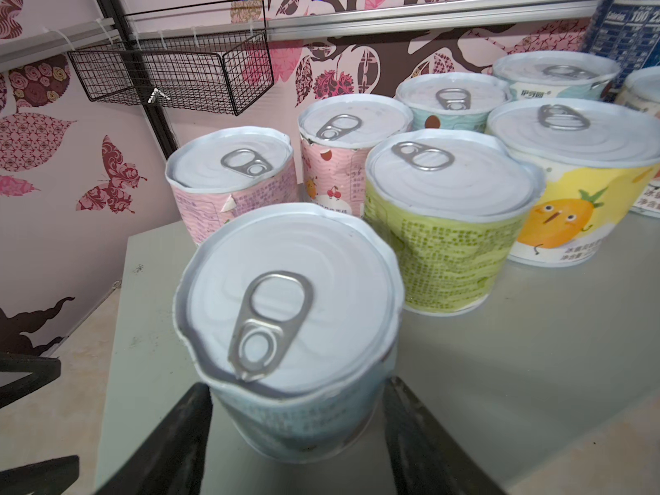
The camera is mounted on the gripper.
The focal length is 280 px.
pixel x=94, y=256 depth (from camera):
609 millimetres.
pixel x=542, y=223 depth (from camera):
158 millimetres.
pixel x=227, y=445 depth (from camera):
114 millimetres.
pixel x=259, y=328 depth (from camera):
77 millimetres.
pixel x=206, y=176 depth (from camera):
141 millimetres.
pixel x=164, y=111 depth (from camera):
686 millimetres.
